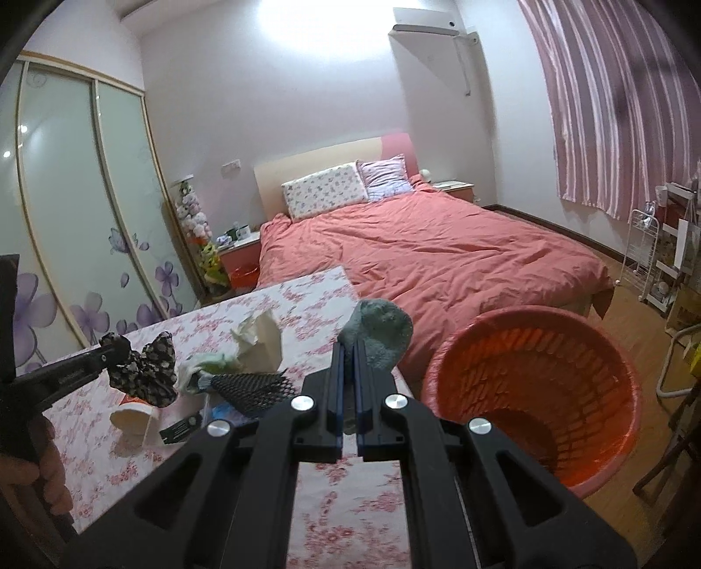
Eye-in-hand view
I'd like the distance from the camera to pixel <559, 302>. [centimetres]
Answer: 71.5 cm
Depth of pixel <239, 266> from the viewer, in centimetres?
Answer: 214.4 cm
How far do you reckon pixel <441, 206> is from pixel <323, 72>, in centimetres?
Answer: 168.2 cm
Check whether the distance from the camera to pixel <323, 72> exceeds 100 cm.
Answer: yes
